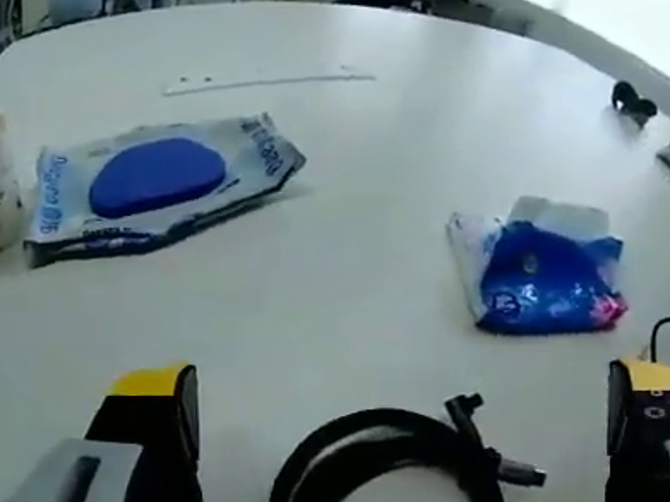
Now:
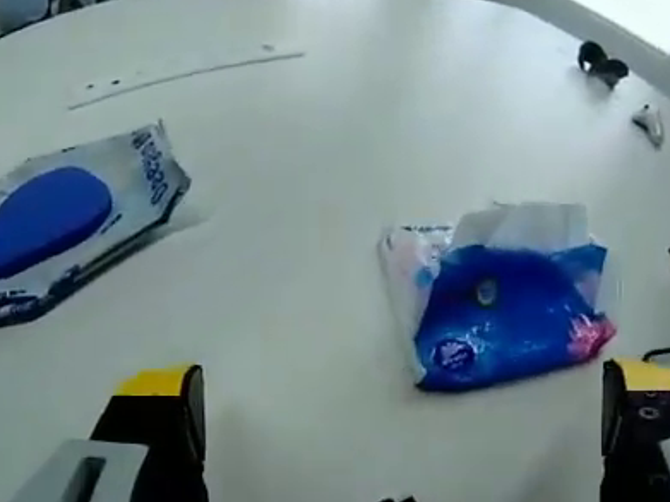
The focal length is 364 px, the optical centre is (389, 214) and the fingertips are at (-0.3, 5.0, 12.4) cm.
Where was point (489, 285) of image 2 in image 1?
[533, 258]
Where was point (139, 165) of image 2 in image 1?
[251, 145]
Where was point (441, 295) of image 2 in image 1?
[498, 258]
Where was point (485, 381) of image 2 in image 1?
[528, 329]
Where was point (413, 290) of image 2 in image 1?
[478, 253]
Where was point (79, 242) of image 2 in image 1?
[196, 197]
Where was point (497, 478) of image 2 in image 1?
[537, 403]
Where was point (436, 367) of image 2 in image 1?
[493, 309]
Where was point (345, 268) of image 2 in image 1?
[423, 238]
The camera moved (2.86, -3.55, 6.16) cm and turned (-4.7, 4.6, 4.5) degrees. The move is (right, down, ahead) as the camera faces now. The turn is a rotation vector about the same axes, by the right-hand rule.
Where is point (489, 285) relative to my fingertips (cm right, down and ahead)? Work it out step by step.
In image 1: (533, 258)
Lens distortion: small
Corrected for the turn = (533, 258) rotated by (4.7, -4.6, -4.5) degrees = (501, 217)
Parallax in y = 217 - 285 = -68 px
Pixels from centre = 217 - 214 = 3 px
Depth = (focal length · move down - pixels from centre · move ahead) / parallax = (364 · (-3.55) - 3 · 6.16) / (-68) = (-1292.2 - 18.48) / (-68) = -1310.68 / (-68) = 19.3 cm
Right of the camera ≈ 5.5 cm
Down from the camera ≈ 3.9 cm
From the fingertips = (right, down, depth) - fingertips = (5.5, 3.9, 19.3) - (-0.3, 5.0, 12.4) = (5.8, -1.1, 6.9) cm
If I closed now, would that point be between the fingertips? no
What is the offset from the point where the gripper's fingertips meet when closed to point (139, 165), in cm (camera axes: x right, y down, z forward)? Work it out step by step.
In image 1: (251, 145)
Lens distortion: too large to triangulate
Estimated depth ≈ 20.2 cm
Right of the camera ≈ -16.9 cm
Down from the camera ≈ -3.3 cm
From the fingertips = (right, down, depth) - fingertips = (-16.9, -3.3, 20.2) - (-0.3, 5.0, 12.4) = (-16.6, -8.3, 7.8) cm
If I closed now, would that point be between the fingertips? no
